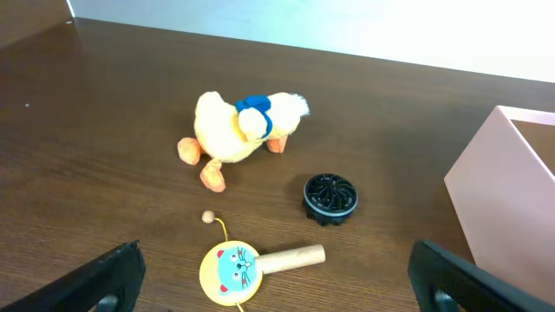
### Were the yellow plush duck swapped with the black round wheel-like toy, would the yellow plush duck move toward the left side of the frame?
No.

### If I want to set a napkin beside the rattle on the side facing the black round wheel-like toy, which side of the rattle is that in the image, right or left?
Right.

